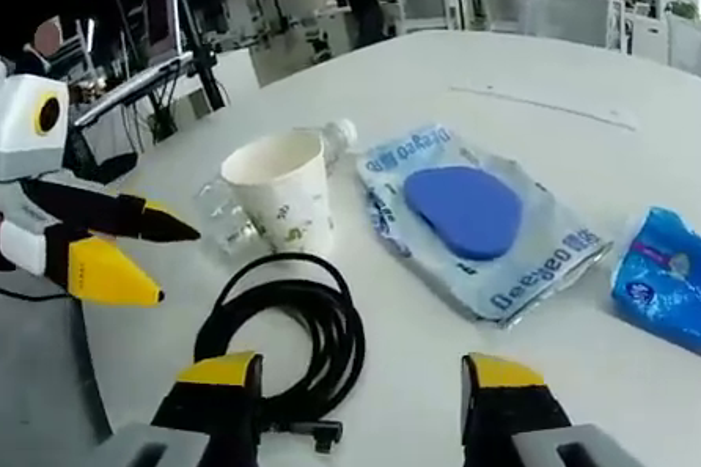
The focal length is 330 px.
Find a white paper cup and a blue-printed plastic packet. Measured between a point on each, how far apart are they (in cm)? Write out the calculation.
White paper cup: pixel (296, 195), depth ≈ 19.4 cm
Blue-printed plastic packet: pixel (557, 246), depth ≈ 17.8 cm
Gap in the image plane ≈ 16.3 cm
Depth gap = 19.4 - 17.8 = 1.6 cm
Distance = √(gap in the image plane² + depth gap²) = √(16.3² + 1.6²) = 16.4 cm
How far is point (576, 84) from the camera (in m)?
0.44
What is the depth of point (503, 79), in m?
0.49
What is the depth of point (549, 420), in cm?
5.9
